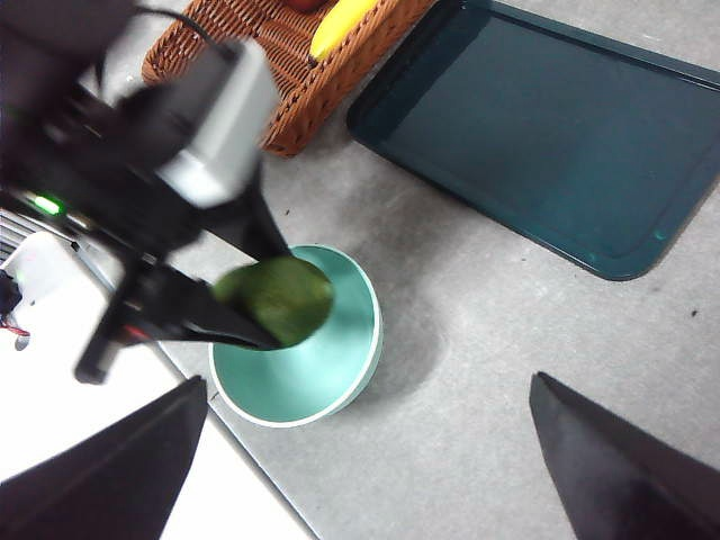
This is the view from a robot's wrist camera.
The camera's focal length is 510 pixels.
Hit the dark flat tray near [540, 135] from its right side, as seen in the image: would it move toward the picture's middle?
Answer:
Yes.
Which way should the camera turn, right or left, for the dark flat tray near [540, 135] to leave the frame before whatever is at the centre of the current view does?
Answer:
Left.
